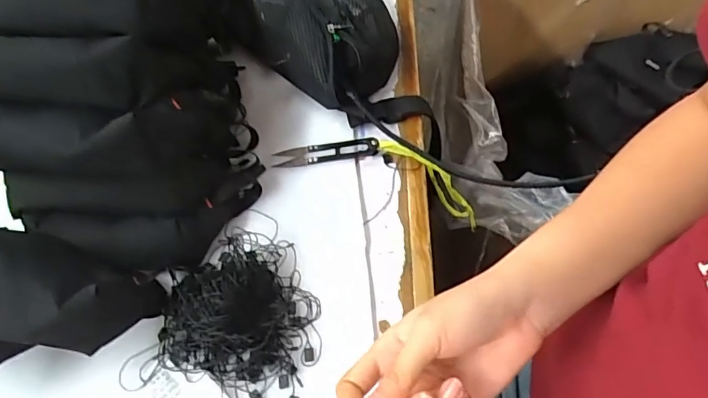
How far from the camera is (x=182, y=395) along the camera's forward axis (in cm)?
38.2

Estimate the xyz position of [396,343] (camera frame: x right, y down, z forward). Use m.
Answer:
(0.026, 0.088, 0.307)

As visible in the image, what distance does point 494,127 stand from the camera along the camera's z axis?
0.722m

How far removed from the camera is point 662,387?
264 millimetres

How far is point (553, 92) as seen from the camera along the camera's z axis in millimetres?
979

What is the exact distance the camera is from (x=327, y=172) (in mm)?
481

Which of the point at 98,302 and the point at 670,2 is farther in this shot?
the point at 670,2

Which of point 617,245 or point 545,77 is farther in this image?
point 545,77

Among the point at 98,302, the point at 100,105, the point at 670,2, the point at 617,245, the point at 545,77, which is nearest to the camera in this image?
the point at 617,245

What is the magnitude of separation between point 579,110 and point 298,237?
2.443 ft

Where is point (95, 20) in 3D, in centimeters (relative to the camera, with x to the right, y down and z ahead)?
(-20.1, -13.9, 39.3)

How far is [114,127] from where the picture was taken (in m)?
0.377

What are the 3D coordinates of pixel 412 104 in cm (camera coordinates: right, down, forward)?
(6.0, -9.6, 51.3)

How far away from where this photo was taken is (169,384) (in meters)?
0.388

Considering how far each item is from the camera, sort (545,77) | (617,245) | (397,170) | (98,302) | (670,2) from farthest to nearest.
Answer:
1. (545,77)
2. (670,2)
3. (397,170)
4. (98,302)
5. (617,245)

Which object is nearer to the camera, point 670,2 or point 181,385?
point 181,385

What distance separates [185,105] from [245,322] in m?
0.182

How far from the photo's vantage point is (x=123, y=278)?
0.396m

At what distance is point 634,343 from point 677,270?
1.88 inches

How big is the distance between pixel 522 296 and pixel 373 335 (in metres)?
0.140

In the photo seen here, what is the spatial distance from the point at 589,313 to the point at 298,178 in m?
0.274

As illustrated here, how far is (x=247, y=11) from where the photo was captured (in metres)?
0.529

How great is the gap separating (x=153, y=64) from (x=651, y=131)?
385mm
